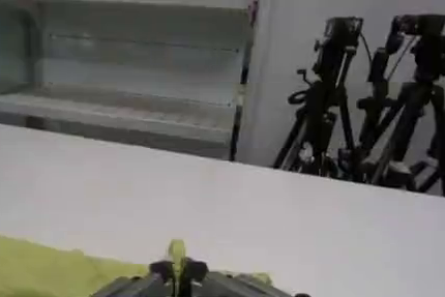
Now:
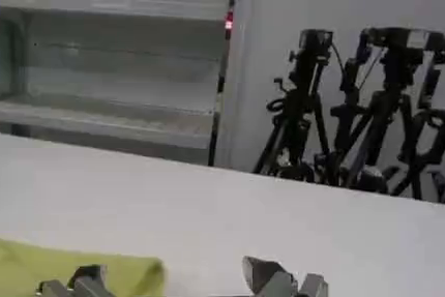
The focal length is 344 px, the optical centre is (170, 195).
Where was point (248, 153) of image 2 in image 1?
[268, 147]
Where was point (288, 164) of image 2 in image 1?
[311, 158]
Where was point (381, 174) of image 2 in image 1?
[408, 170]
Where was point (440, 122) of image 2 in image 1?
out of view
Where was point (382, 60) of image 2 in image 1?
[413, 50]
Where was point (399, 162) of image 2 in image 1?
[429, 158]
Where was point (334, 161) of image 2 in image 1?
[359, 156]
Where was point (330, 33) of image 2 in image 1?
[360, 21]
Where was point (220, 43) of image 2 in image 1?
[243, 33]
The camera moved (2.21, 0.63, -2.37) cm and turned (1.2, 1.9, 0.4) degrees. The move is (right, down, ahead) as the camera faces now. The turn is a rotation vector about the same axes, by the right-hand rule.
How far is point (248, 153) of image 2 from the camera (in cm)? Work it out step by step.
Match in image 1: (268, 147)
Lens distortion: small
With the camera's turn undone = (268, 147) rotated by (-1.2, -1.9, -0.4) degrees = (255, 154)
Shift in x = 255 - 248 = 7 px, too small to triangulate
Depth ≈ 154.6 cm
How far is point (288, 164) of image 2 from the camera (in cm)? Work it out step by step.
Match in image 1: (311, 158)
Lens distortion: small
With the camera's turn undone = (311, 158) rotated by (-1.2, -1.9, -0.4) degrees = (297, 165)
Shift in x = 297 - 288 = 9 px, too small to triangulate
Depth ≈ 105.0 cm
